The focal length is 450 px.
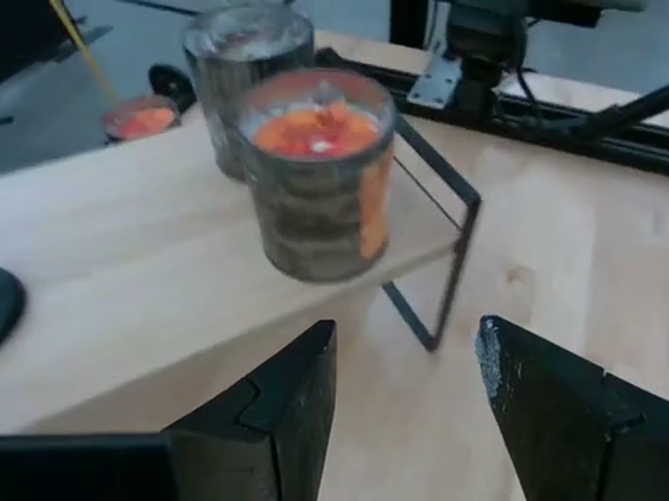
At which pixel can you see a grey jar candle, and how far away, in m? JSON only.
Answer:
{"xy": [245, 63], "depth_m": 0.248}

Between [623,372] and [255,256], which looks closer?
[255,256]

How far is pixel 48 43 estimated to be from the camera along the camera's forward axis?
97.47 inches

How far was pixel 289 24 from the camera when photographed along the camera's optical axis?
10.72 inches

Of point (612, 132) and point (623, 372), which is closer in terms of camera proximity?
point (623, 372)

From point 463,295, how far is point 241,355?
20.9cm

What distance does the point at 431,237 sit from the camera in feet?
0.904

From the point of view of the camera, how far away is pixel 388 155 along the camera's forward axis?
21.3 centimetres

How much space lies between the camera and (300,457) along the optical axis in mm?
72

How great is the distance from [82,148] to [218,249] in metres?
2.066

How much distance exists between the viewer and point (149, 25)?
278.1cm

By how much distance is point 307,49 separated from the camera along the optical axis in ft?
0.871

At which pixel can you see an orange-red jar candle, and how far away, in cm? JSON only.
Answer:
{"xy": [319, 173], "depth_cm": 19.7}

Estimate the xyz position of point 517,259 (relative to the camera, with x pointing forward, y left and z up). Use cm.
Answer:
(44.5, -18.6, -0.9)

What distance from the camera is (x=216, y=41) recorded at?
26.0 cm

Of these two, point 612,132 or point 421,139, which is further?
point 612,132

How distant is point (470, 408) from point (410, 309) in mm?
101

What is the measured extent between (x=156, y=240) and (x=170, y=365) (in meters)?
0.088

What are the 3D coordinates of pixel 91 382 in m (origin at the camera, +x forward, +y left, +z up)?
(0.225, 0.118, -0.064)
